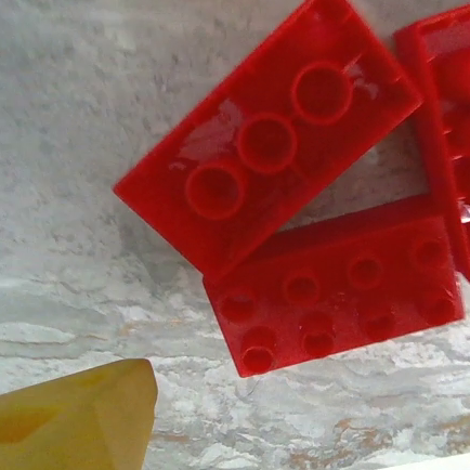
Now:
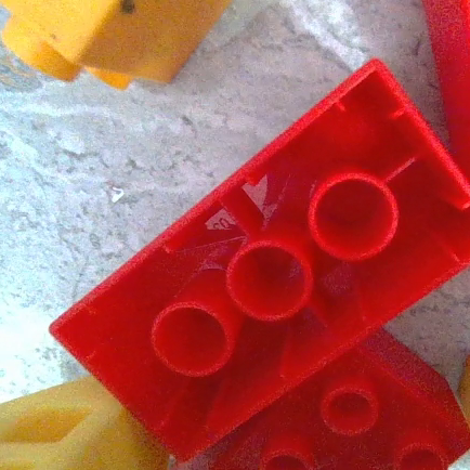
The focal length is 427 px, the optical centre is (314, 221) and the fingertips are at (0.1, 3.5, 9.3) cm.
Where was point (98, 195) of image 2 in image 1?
[148, 86]
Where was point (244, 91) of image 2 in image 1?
out of view
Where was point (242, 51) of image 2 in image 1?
out of view
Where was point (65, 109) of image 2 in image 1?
[120, 15]
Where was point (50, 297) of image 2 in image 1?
[110, 172]
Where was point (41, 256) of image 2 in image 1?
[102, 138]
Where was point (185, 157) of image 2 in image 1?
[217, 53]
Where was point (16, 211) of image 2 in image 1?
[81, 101]
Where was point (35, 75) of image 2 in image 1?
out of view
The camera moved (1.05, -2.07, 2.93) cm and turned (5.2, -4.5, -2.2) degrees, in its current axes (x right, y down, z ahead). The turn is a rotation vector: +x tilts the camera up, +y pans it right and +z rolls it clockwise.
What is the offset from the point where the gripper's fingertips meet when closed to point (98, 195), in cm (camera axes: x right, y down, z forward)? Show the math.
Match in image 1: (148, 86)
Lens distortion: small
Without the rotation = (148, 86) rotated by (-5.2, 4.5, 2.2) degrees = (193, 125)
Shift in x = 193 − 98 = 95 px
Pixels from centre = 193 − 314 = -121 px
Depth = (focal length × move right − pixels from centre × move ahead) / shift = (427 × 1.05 − (-121) × 2.93) / 95 = (448.35 − (-354.53)) / 95 = 802.88 / 95 = 8.5 cm
Right of the camera = (x − centre x) × depth / focal length = (98 − 314) × 8.5 / 427 = -4.3 cm
Down from the camera = (y − centre y) × depth / focal length = (195 − 221) × 8.5 / 427 = -0.5 cm
Offset = (right, down, depth) − fingertips = (-4.3, -0.5, 8.5) − (0.1, 3.5, 9.3) = (-4.4, -4.0, -0.8) cm
Between the fingers? no
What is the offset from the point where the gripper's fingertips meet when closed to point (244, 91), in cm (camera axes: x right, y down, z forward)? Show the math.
Match in image 1: out of view, so can't triangulate
Depth ≈ 7.9 cm
Right of the camera = (x − centre x) × depth / focal length = (244 − 314) × 7.9 / 427 = -1.3 cm
Down from the camera = (y − centre y) × depth / focal length = (91 − 221) × 7.9 / 427 = -2.4 cm
Offset = (right, down, depth) − fingertips = (-1.3, -2.4, 7.9) − (0.1, 3.5, 9.3) = (-1.4, -5.9, -1.4) cm
Between the fingers? no
